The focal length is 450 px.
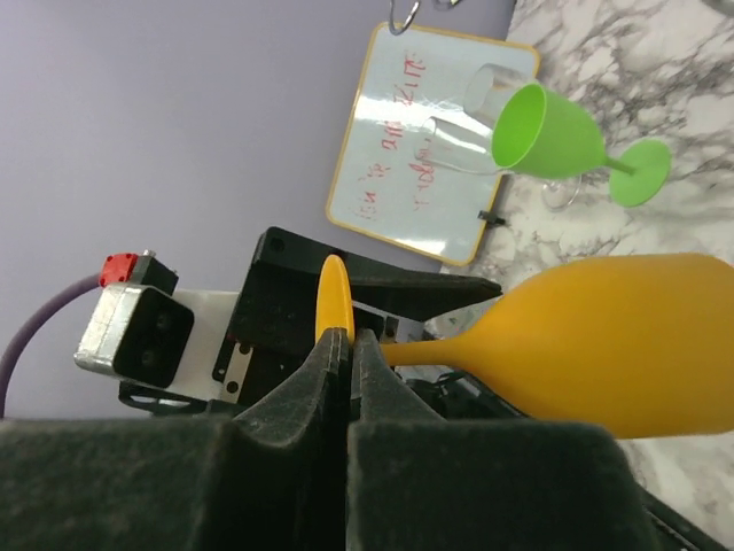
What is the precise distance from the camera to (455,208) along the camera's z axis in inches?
29.05

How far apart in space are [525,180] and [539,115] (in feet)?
0.750

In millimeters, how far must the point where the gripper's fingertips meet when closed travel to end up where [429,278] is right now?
72

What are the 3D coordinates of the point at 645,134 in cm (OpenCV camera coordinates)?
(30.6, -16.0, 49.5)

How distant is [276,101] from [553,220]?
0.511m

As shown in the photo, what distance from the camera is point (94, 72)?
707mm

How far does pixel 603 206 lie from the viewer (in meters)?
0.529

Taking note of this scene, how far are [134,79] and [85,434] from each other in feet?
2.793

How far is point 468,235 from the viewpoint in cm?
73.6

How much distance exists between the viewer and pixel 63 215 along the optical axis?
28.60 inches

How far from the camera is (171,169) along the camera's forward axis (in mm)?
762

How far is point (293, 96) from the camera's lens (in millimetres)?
799

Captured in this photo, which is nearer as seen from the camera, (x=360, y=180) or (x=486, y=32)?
(x=360, y=180)

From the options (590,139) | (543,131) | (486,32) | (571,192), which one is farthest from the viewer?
(486,32)

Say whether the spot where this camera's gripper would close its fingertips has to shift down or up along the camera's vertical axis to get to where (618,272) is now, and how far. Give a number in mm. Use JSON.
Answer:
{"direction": "up", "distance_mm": 22}

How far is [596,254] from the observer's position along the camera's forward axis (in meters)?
0.524

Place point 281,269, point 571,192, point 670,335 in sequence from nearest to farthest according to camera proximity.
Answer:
point 670,335 < point 281,269 < point 571,192

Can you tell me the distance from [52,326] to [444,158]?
70.2cm

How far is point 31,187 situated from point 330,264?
76.1cm

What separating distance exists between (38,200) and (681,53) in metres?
0.903

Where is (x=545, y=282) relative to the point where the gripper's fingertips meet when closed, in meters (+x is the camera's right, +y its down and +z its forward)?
(0.070, -0.018, 0.016)

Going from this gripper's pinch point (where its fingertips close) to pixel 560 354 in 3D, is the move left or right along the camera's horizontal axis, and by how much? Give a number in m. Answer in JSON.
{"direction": "right", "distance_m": 0.069}

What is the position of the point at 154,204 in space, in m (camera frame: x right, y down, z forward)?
(-0.369, -0.126, 0.762)

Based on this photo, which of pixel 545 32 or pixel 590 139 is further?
pixel 545 32

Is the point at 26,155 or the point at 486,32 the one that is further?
the point at 486,32

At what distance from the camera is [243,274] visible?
819 mm

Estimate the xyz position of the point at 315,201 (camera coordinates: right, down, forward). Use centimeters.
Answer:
(-10.2, -14.4, 84.1)
